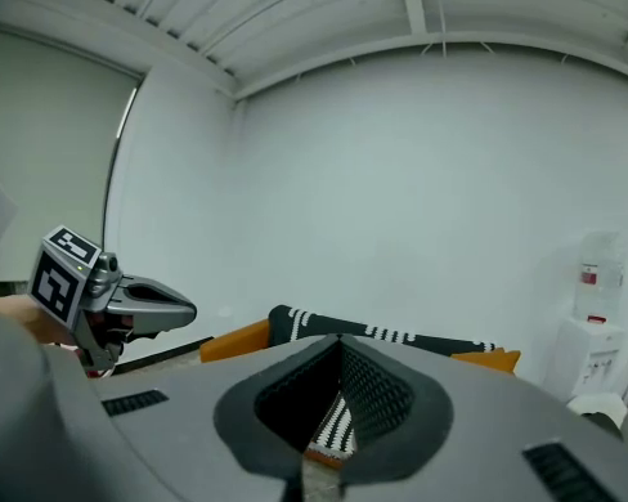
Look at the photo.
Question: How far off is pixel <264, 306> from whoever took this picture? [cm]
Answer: 176.1cm

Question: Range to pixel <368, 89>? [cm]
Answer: 119.5cm

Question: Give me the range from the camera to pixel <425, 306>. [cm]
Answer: 104.5cm

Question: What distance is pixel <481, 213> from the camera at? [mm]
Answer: 853mm

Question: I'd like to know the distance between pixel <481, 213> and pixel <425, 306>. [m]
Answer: 0.652m

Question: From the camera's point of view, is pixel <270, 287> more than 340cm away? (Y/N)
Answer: N

